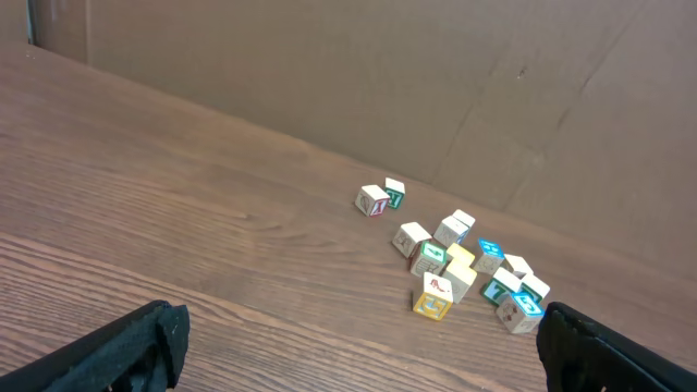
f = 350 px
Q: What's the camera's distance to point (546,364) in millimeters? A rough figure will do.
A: ~91 mm.
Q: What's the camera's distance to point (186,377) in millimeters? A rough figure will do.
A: ~230 mm.
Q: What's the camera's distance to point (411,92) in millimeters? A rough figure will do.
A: ~573 mm.
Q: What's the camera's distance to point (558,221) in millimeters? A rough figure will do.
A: ~653 mm.
